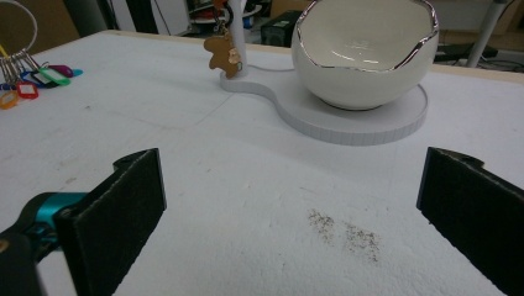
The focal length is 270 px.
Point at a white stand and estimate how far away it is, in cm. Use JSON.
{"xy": [376, 126], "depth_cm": 25.6}
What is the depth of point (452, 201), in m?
0.08
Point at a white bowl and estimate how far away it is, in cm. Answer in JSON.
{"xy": [366, 40], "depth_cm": 30.0}
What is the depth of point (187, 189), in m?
0.23
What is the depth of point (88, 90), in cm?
39.0
